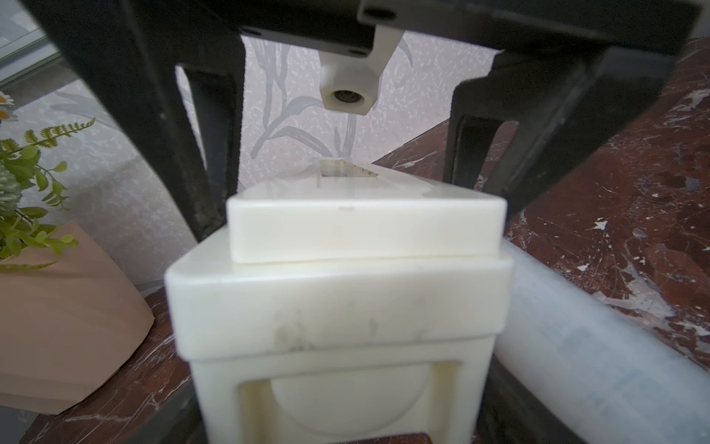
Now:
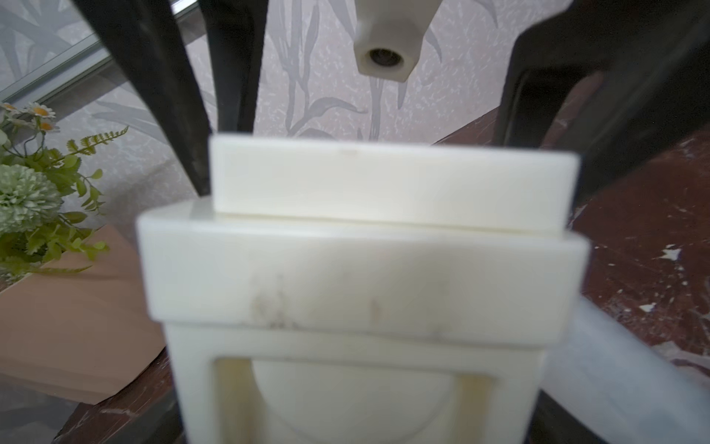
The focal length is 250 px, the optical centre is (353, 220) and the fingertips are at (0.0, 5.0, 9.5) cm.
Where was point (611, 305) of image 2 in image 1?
[556, 268]
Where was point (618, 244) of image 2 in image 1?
[562, 220]
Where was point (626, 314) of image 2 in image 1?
[567, 274]
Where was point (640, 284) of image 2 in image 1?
[578, 250]
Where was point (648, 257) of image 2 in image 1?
[584, 229]
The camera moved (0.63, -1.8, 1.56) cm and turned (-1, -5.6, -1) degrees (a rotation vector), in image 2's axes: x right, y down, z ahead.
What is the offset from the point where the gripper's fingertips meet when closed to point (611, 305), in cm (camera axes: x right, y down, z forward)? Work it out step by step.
Same point in image 1: (556, 268)
Lens distortion: small
Without the rotation = (556, 268) rotated by (1, 5.6, 1) degrees = (598, 272)
Disparity in y = 272 − 305 = -33 px
Pixels from centre = 272 − 220 = 52 px
Depth = (focal length × move down − pixels from centre × move ahead) / disparity = (250 × (-1.8) − 52 × 1.56) / (-33) = (-450 − 81.12) / (-33) = -531.12 / (-33) = 16.1 cm
Right of the camera ≈ 16.7 cm
Down from the camera ≈ 5.1 cm
Offset = (right, down, depth) − fingertips = (16.7, 5.1, 16.1) − (0.0, 5.0, 9.5) = (16.7, 0.1, 6.6) cm
Between the fingers? no
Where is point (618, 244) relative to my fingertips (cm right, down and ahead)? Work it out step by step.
Same point in image 1: (562, 220)
Lens distortion: small
Without the rotation = (562, 220) rotated by (1, 5.6, 1) degrees = (607, 220)
Disparity in y = 220 − 244 = -24 px
Pixels from centre = 220 − 220 = 0 px
Depth = (focal length × move down − pixels from centre × move ahead) / disparity = (250 × (-1.8) − 0 × 1.56) / (-24) = (-450 − 0) / (-24) = -450 / (-24) = 18.8 cm
Right of the camera ≈ 20.1 cm
Down from the camera ≈ 1.7 cm
Offset = (right, down, depth) − fingertips = (20.1, 1.7, 18.8) − (0.0, 5.0, 9.5) = (20.1, -3.3, 9.3) cm
Between the fingers? no
